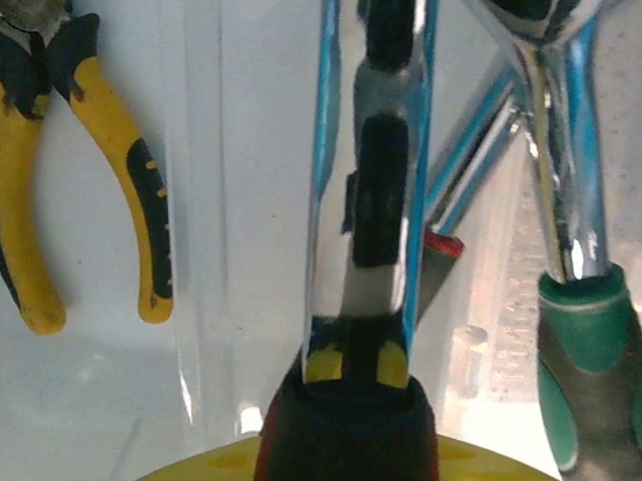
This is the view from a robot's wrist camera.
What's the distance to pixel (x=358, y=228) from the camera position? Answer: About 5.7 centimetres
From the camera, how far is the dark tool handle at (x=351, y=476)? Answer: About 5.7 centimetres
Camera-to-pixel (x=197, y=75) range? Answer: About 17.0 centimetres
closer one? pixel (x=383, y=334) / pixel (x=141, y=353) Answer: Pixel (x=383, y=334)
